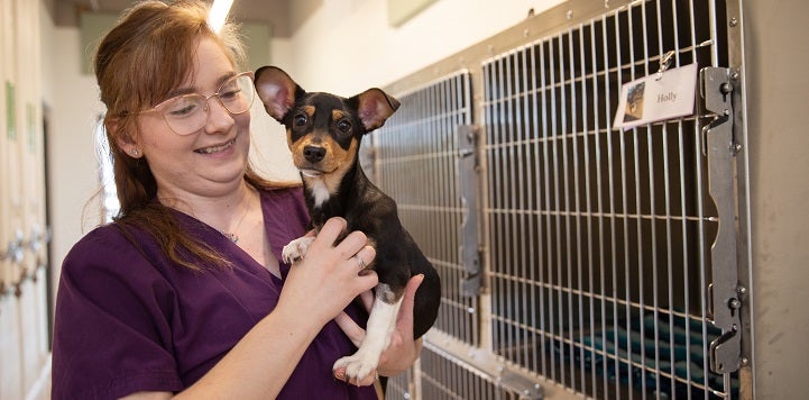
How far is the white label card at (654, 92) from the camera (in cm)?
116.9
